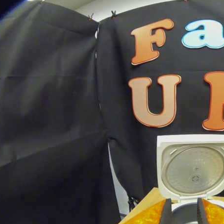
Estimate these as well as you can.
What's the camera's distance to the surface at column 193, row 136?
0.348 m
The surface at column 112, row 65 is further than the surface at column 190, row 30 by how much?
0.362 m
camera to the surface at column 141, row 221 longer than camera to the surface at column 137, row 200? Answer yes or no.
no
Please verify whether the lens is less than 2 m from the surface at column 110, row 138. Answer yes or no.
yes
I want to know how far the surface at column 154, row 128 is from the surface at column 193, row 136.
0.464 m
how far between the surface at column 190, row 30 and the surface at column 110, row 138
0.884 m
